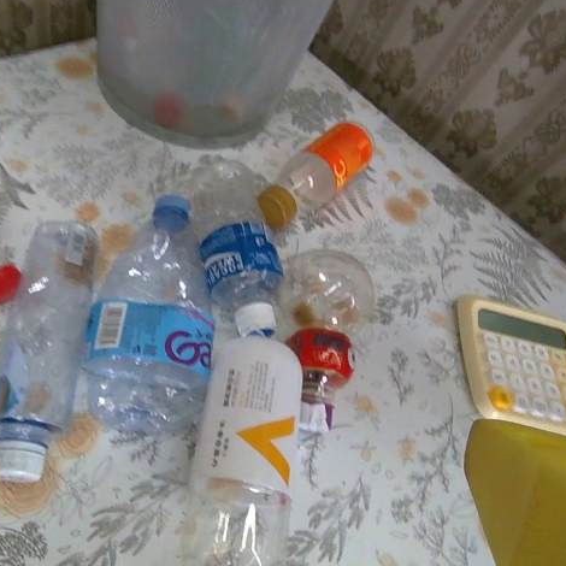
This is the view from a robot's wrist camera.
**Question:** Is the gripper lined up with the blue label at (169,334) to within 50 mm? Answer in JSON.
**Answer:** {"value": false}

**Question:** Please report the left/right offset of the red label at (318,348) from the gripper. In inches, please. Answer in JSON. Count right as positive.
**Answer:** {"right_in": 2.9}

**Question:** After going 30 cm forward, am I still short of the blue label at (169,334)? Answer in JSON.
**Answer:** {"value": false}

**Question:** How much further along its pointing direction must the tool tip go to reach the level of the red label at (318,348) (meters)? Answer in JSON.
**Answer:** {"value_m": 0.225}

